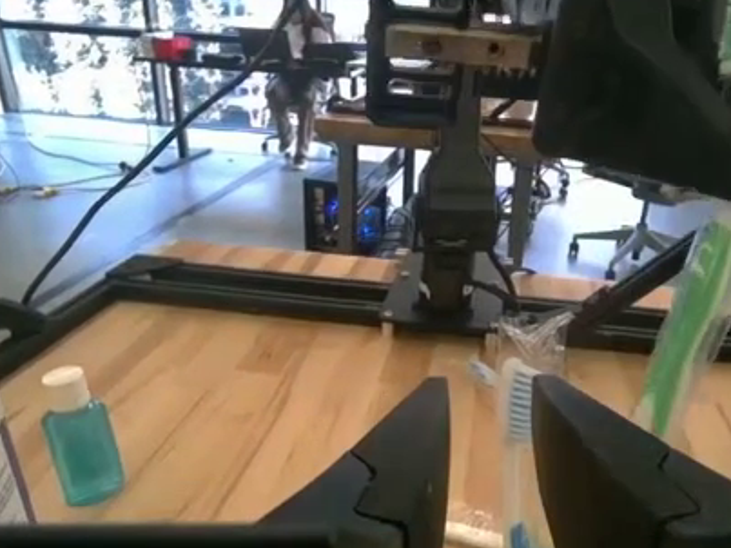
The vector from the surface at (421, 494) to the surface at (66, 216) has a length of 3664 mm.
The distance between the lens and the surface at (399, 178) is 3003 mm.
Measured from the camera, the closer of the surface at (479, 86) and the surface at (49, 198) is the surface at (479, 86).
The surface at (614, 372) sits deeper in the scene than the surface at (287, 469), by 106 mm.
